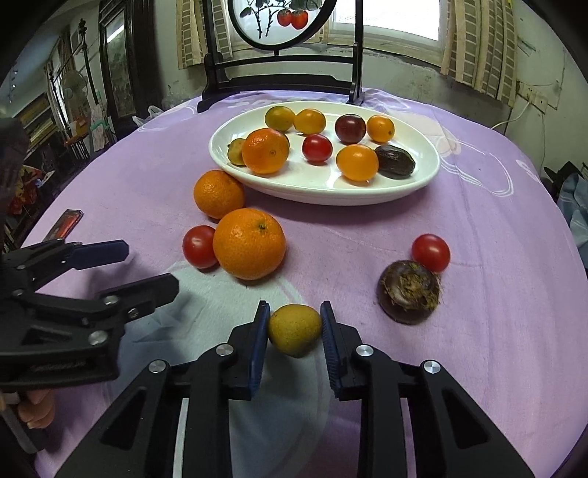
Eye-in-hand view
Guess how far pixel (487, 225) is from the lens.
~16.7 centimetres
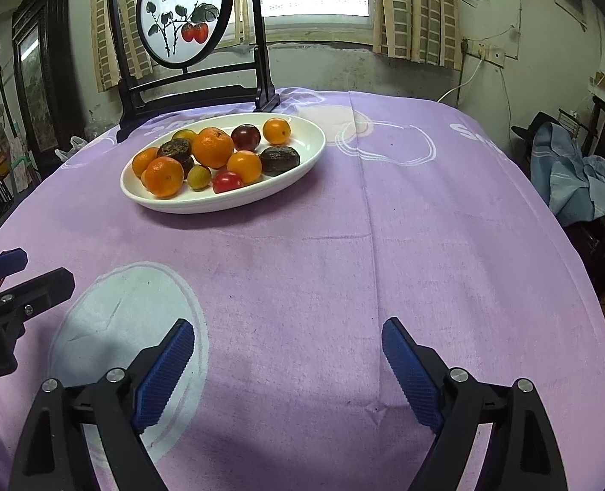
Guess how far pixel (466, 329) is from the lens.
~14.7 centimetres
